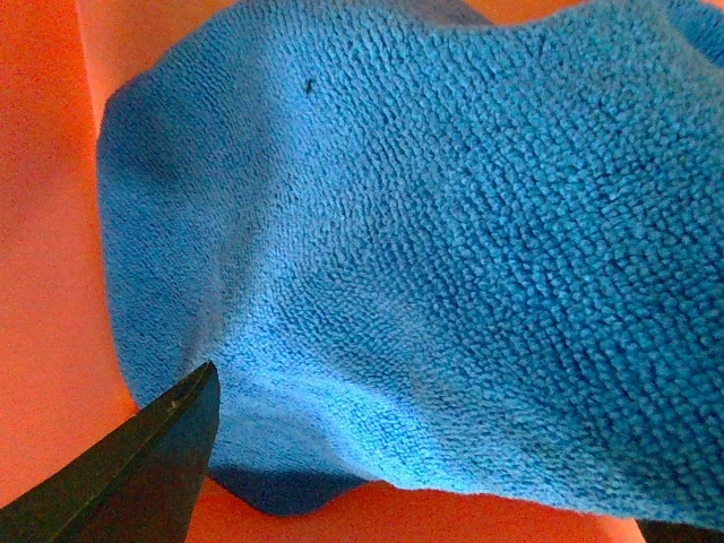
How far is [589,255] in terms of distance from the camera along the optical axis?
0.209 ft

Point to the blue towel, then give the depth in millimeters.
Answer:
(453, 249), 72 millimeters

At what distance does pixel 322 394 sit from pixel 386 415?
19 millimetres

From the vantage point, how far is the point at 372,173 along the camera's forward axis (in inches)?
3.16

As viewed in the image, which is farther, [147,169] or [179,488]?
[147,169]

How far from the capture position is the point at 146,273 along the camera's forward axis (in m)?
0.16

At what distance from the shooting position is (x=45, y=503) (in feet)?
0.20

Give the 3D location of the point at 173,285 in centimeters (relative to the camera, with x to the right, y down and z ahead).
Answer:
(-6.4, 0.3, 15.2)

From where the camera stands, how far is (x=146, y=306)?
6.34 inches

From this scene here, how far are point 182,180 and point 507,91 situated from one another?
10.9 centimetres

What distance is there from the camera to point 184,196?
143mm

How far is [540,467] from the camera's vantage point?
0.07 m

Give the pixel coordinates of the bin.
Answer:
(51,226)

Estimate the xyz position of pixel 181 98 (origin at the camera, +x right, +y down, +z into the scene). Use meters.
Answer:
(-0.055, -0.055, 0.137)

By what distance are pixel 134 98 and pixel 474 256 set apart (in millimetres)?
134

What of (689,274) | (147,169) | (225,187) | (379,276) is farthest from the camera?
(147,169)

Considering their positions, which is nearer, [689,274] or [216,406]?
[689,274]

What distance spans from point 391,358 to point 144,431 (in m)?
0.04

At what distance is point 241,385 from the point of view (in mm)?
118
